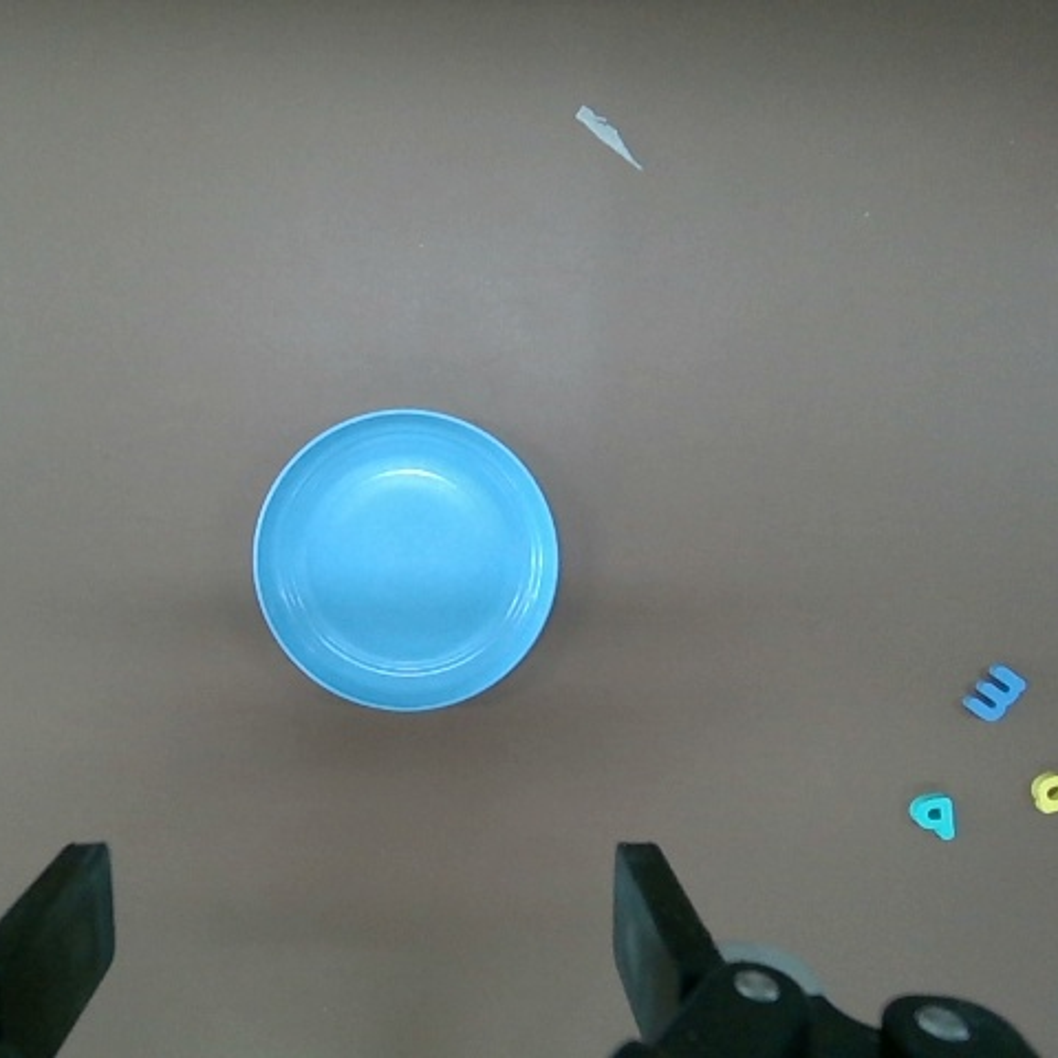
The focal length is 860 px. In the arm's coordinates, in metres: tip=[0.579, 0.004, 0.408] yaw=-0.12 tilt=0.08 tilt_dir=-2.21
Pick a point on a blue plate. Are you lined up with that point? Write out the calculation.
Blue plate: at (404, 530)
Spot straight below the gripper: (427, 537)
Offset right in the picture ≈ -0.016 m
Offset up in the picture ≈ 0.005 m
Picture right, in the arm's axes = (cos(yaw), sin(yaw)) = (cos(-0.12), sin(-0.12)) = (0.993, -0.120)
Picture up, in the arm's axes = (-sin(yaw), cos(yaw)) = (0.120, 0.993)
Move = offset right × picture right + offset up × picture up = -0.016 × (0.993, -0.120) + 0.005 × (0.120, 0.993) = (-0.015, 0.007) m
Target = tip + move = (0.579, 0.004) + (-0.015, 0.007) = (0.564, 0.011) m
Distance to move = √((-0.015)² + 0.007²) = 0.017 m
Lined up (within 0.02 m)? 0.017 < 0.02, so yes
